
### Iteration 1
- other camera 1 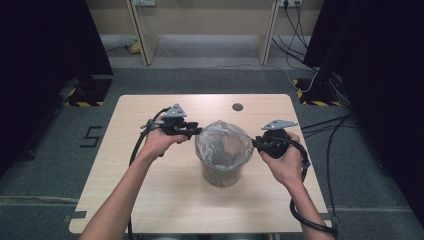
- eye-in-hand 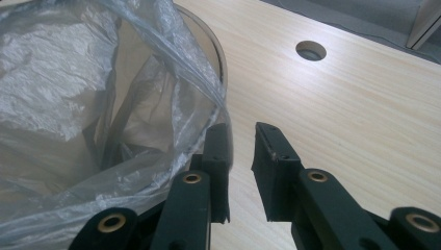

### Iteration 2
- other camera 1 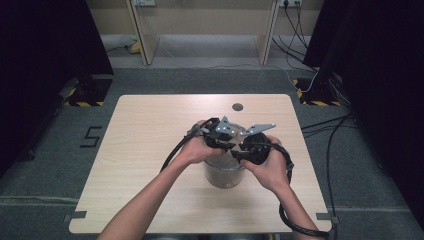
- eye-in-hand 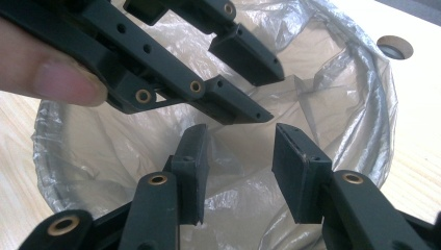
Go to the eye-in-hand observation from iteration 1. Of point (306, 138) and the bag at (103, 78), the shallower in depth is the bag at (103, 78).
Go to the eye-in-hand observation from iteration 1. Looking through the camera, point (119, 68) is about 16 centimeters away.
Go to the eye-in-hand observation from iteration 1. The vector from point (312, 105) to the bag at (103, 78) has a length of 26 centimeters.
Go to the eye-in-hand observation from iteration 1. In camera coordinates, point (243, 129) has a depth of 29 centimeters.
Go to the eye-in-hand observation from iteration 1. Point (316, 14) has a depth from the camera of 154 centimeters.
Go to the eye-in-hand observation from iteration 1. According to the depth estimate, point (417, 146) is 28 centimeters from the camera.
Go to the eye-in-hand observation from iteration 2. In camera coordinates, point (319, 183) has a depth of 7 centimeters.
